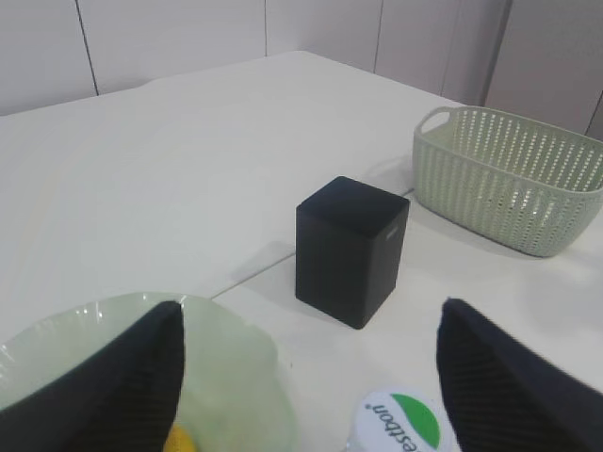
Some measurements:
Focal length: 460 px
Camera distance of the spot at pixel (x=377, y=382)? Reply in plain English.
That's 37.2 centimetres.
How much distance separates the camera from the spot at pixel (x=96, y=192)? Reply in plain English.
Approximately 59.2 centimetres.
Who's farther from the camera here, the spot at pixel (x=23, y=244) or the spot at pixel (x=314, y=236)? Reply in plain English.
The spot at pixel (x=23, y=244) is the farther one.
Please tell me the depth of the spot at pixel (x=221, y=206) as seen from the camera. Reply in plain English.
57.4 centimetres from the camera.
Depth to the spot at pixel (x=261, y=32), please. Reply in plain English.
Roughly 105.6 centimetres.
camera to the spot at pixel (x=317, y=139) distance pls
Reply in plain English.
Estimated at 73.7 centimetres.
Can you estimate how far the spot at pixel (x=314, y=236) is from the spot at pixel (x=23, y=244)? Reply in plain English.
Estimated: 33.1 centimetres.
